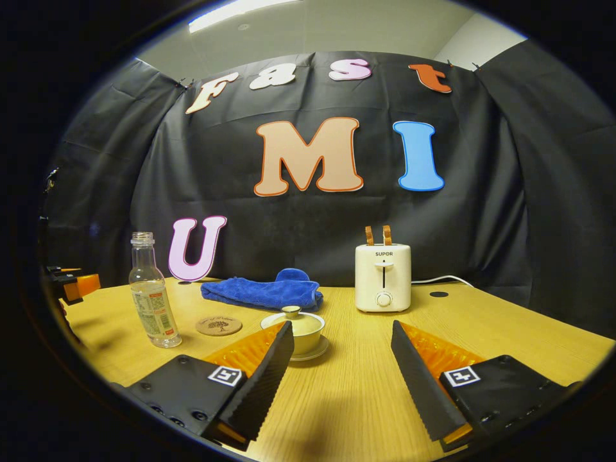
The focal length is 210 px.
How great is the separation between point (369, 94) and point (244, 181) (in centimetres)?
65.7

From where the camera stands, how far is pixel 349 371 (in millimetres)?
202

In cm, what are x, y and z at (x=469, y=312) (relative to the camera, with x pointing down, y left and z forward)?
(20.7, -34.6, 31.4)

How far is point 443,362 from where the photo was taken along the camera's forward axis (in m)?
0.068

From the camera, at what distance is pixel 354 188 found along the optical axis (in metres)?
0.680

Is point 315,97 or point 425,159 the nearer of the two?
point 425,159

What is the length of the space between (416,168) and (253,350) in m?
0.758

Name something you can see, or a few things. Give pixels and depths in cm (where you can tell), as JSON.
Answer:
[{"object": "cream teacup", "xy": [298, 330], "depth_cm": 22.7}, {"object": "white toaster", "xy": [382, 276], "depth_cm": 42.3}, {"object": "blue towel", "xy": [262, 292], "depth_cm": 50.8}, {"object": "round brown coaster", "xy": [219, 325], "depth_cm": 34.0}, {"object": "clear uncapped water bottle", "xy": [150, 295]}]

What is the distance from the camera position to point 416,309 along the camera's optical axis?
40.2 cm

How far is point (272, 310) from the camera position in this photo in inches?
17.93

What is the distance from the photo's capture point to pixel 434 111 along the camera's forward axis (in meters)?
0.604

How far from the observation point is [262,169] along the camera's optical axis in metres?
0.710

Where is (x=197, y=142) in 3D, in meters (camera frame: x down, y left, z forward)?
(-0.489, 0.575, 0.833)

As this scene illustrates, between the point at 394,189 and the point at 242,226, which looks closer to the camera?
the point at 394,189

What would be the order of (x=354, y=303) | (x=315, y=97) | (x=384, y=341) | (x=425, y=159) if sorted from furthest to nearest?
(x=315, y=97)
(x=425, y=159)
(x=354, y=303)
(x=384, y=341)

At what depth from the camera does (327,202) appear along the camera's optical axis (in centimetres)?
70.0

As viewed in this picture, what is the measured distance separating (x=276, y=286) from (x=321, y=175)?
1.437ft

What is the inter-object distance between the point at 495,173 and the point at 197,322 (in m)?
1.118
